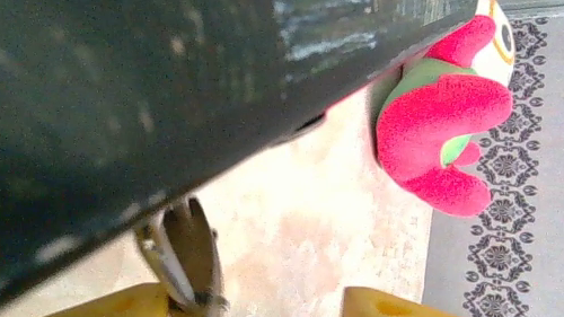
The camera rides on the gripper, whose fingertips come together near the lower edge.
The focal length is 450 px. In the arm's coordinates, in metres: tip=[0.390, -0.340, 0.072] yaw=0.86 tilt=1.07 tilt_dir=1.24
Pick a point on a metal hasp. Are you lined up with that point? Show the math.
Metal hasp: at (196, 275)
Spot straight below the gripper: (80, 252)
Offset right in the picture ≈ -0.007 m (measured in the arm's xy plane; from this camera angle, the point appears right of the landing spot)
Offset up in the picture ≈ 0.006 m (measured in the arm's xy plane; from this camera angle, the point appears below the landing spot)
Picture right, in the arm's axes = (cos(yaw), sin(yaw)) = (cos(0.86), sin(0.86)) = (0.652, 0.758)
Picture up, in the arm's axes = (-sin(yaw), cos(yaw)) = (-0.758, 0.652)
Move = offset right · picture right + offset up · picture up = -0.007 · (0.652, 0.758) + 0.006 · (-0.758, 0.652) = (-0.009, -0.001) m
New position = tip + move = (0.390, -0.340) + (-0.009, -0.001) = (0.381, -0.341) m
Distance to move = √((-0.009)² + (-0.001)²) = 0.009 m
Lined up (within 0.02 m)? 0.009 < 0.02, so yes
